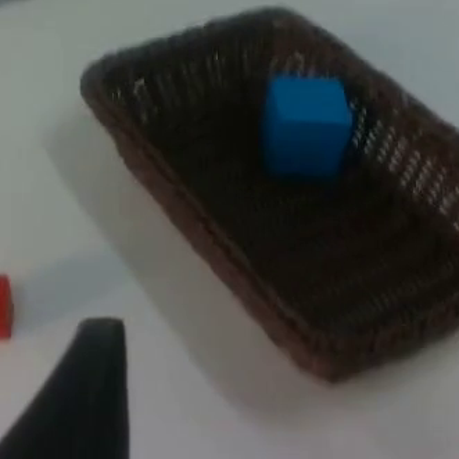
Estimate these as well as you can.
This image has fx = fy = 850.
Operator: Estimate the true distance between the basket at (171, 197) and the blue cube at (307, 124).
[A] 24.7 centimetres
[B] 11.5 centimetres
Robot: [B]
Operator: What gripper opening do I need for the blue cube?
[A] 9.6 centimetres
[B] 6.4 centimetres
Robot: [B]
Operator: I'd like the distance from the camera to the blue cube.
[A] 28.7 centimetres
[B] 55.7 centimetres
Robot: [B]
Operator: Range to the basket?
[A] 92.7 centimetres
[B] 50.2 centimetres
[C] 171.2 centimetres
Robot: [B]
